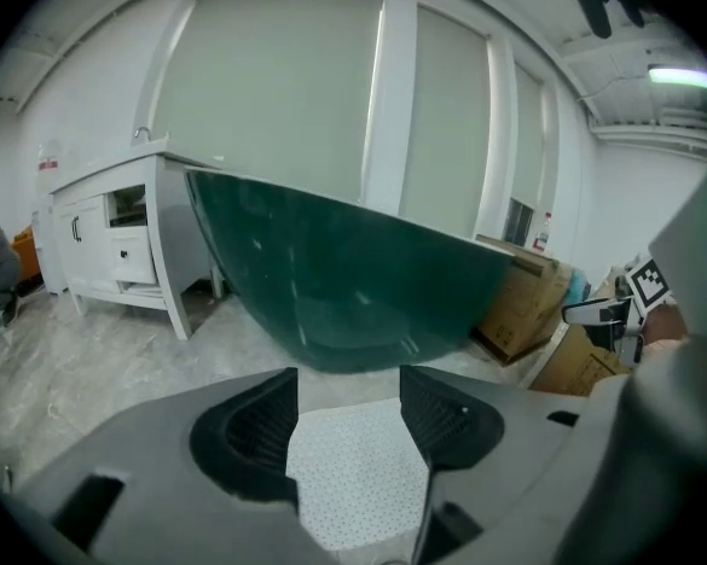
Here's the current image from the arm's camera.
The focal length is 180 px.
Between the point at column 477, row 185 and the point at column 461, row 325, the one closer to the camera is the point at column 461, row 325.
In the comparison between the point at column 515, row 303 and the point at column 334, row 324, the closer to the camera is the point at column 334, row 324.
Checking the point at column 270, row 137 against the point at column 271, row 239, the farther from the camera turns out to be the point at column 270, row 137.
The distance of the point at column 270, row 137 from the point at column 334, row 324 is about 45.2 inches.
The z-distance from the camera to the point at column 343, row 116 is 34.6 inches.
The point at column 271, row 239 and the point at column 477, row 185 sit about 64.0 inches from each other.
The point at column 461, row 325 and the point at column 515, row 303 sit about 12.3 inches from each other.
